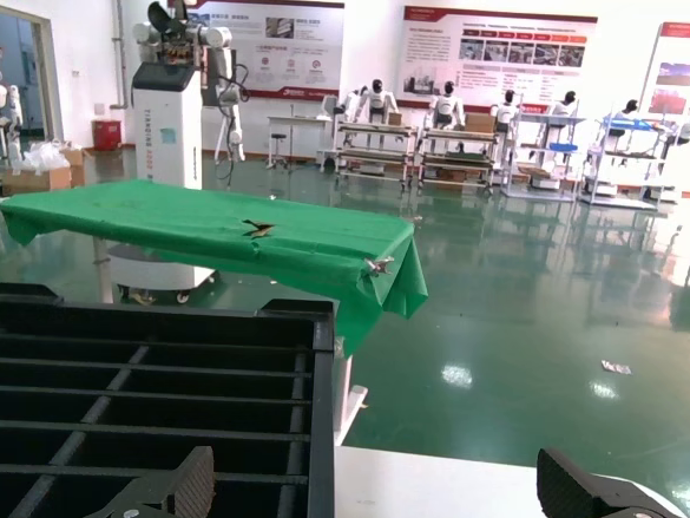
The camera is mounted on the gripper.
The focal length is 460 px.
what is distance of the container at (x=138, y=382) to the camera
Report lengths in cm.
39.4 centimetres from the camera.
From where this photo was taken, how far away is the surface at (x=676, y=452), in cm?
I'd say 167.1 centimetres.
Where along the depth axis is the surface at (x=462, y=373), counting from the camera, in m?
The depth is 2.065 metres.
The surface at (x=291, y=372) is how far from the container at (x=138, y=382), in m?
About 0.133 metres.
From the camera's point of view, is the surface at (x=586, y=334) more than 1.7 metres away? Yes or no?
yes
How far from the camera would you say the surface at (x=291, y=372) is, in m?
Roughly 0.424 metres from the viewpoint.
